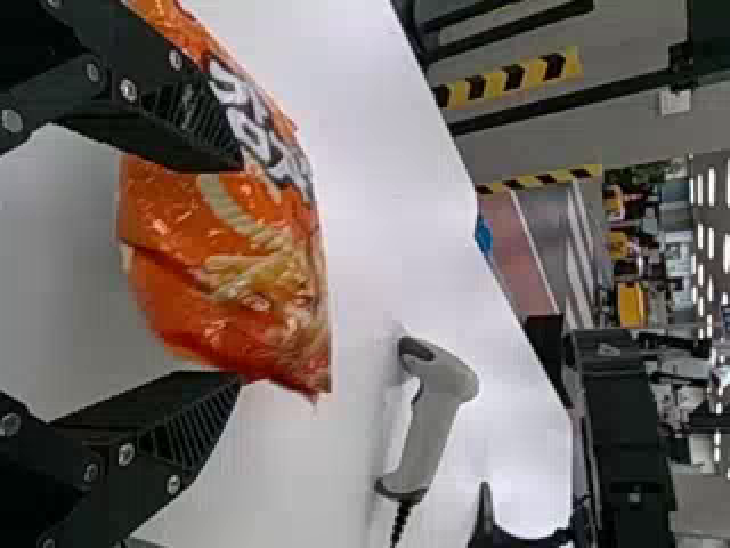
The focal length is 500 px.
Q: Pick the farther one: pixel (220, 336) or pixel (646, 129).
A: Pixel (646, 129)
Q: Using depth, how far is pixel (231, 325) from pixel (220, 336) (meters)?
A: 0.007m
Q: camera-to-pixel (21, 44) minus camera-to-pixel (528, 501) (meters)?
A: -0.862m
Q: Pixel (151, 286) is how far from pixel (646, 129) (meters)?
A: 2.487m
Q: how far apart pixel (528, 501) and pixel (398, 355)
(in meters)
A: 0.687m
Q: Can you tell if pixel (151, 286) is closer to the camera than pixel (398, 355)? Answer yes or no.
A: Yes
